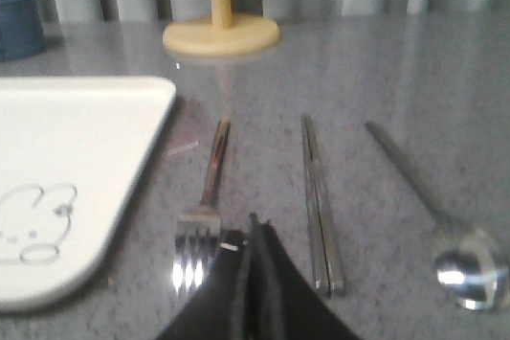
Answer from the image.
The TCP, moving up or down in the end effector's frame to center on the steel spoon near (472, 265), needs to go 6.9cm down.
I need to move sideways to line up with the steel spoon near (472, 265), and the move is 10.7cm right.
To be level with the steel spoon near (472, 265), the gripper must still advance 9.6cm.
